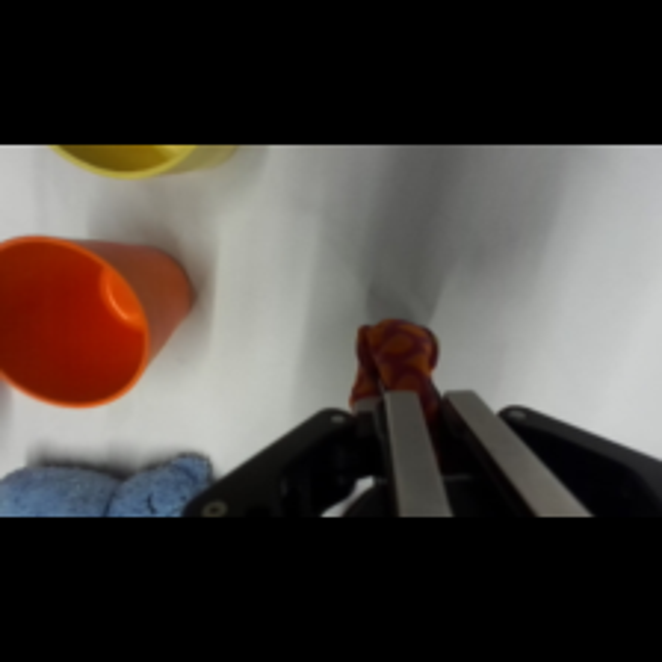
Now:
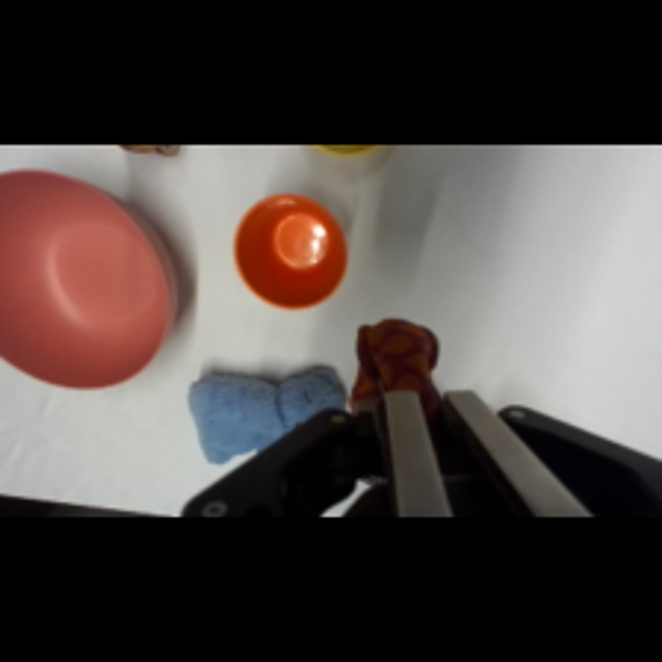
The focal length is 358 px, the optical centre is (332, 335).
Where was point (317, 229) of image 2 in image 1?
hidden
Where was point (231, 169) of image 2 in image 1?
[33, 194]
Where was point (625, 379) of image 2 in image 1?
hidden
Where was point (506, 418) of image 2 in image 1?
on the gripper
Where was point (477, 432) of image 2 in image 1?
on the gripper
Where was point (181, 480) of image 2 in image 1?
out of view
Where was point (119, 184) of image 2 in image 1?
out of view
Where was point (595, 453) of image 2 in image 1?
on the gripper
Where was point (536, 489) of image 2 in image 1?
on the gripper
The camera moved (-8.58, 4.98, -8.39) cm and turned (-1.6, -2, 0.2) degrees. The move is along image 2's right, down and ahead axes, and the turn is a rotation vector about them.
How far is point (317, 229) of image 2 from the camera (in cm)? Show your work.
Same point in image 1: hidden, so can't triangulate
Estimated depth ≈ 30.8 cm
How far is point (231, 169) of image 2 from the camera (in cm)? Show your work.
Same point in image 1: (33, 194)
Lens distortion: small
Corrected for the turn = (33, 194) rotated by (1.6, 2, -0.2) degrees = (50, 187)
Disparity in x = 50 - 231 = -181 px
Pixels from centre = 50 - 332 = -282 px
Depth = (focal length × move right - pixels from centre × move ahead) / disparity = (358 × (-8.58) - (-282) × (-8.39)) / (-181) = (-3071.64 - 2365.98) / (-181) = -5437.62 / (-181) = 30.0 cm
